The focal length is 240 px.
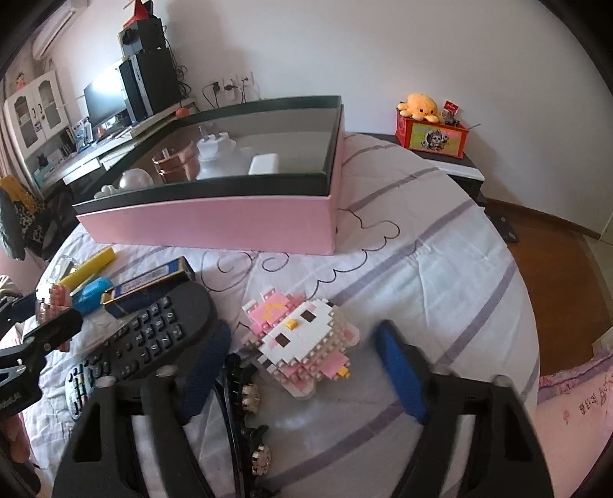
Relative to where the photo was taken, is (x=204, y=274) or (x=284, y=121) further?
(x=284, y=121)

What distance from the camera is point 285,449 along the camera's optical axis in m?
0.08

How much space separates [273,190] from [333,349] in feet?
0.28

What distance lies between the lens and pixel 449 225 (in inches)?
6.17

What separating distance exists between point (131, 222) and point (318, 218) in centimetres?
15.8

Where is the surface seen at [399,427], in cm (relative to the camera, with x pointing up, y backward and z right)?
(-7.4, -8.0, 4.4)

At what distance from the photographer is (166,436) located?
0.141ft

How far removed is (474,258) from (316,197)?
119mm

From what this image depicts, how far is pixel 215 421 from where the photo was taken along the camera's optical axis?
0.09 m

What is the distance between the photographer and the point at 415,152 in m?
0.88

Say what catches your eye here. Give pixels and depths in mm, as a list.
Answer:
- black remote [149, 341]: 110 mm
- black hair clip [238, 421]: 84 mm
- yellow plush [421, 107]: 745 mm

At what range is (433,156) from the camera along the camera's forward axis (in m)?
0.86

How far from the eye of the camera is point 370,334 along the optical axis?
0.371 feet

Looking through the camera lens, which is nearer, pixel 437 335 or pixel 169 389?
pixel 169 389

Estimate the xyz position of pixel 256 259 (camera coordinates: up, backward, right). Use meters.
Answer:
(0.002, -0.157, -0.031)

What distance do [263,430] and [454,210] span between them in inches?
8.09

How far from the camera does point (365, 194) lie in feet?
0.62

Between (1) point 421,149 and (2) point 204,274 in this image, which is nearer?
(2) point 204,274
